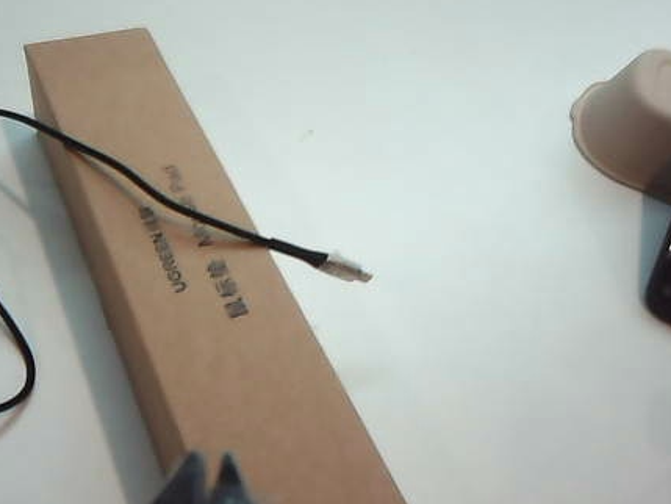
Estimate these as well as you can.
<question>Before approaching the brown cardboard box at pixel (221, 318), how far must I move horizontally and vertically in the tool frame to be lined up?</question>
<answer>15 mm to the left, then 101 mm down.</answer>
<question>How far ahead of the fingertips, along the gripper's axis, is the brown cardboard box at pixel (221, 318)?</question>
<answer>About 159 mm.</answer>
